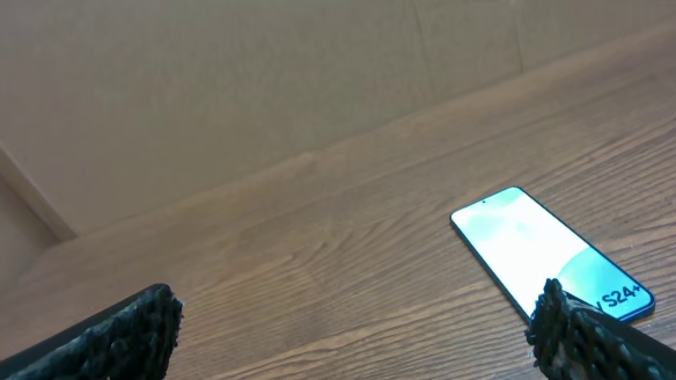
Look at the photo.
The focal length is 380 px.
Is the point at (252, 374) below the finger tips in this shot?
Yes.
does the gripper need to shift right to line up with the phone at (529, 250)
yes
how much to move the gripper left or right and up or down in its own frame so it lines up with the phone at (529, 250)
It's 13.3 cm right and 11.5 cm down in the gripper's frame.
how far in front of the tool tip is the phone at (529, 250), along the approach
Still 17.0 cm.
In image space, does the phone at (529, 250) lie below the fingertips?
No.
